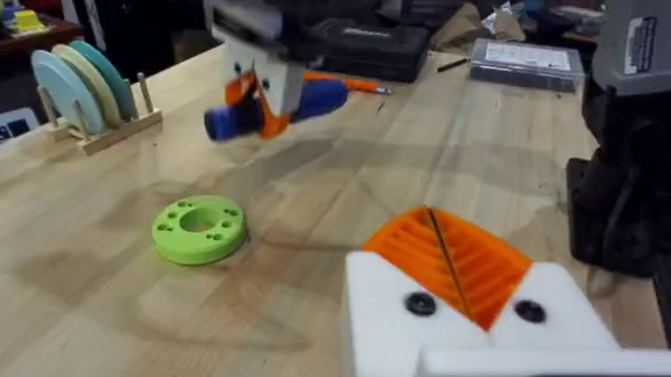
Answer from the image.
How distant is the surface at <636, 313> from the surface at <125, 363>? Reply in plain English. They're about 41.9 centimetres apart.
Camera-to-surface at <106, 304> range? Reply in plain English. Maybe 35.0 centimetres.
Roughly how far is the surface at <182, 158> from the surface at <479, 211> in the actual scene? Reply in plain English. It comes to 37.1 centimetres.
Could you estimate how far the surface at <479, 211> is from the camera? Reply in plain English. About 47.5 centimetres.
Give me the range from the camera to the surface at <107, 48>. Reply in plain English. Depth: 255.7 centimetres.
In three-dimensional space, how far apart are the surface at <107, 48> and the surface at <123, 364>? Reply in plain English. Around 274.6 centimetres.
How far off is the surface at <123, 364> from whoever took this picture? Reply in plain English. 30.6 centimetres from the camera.
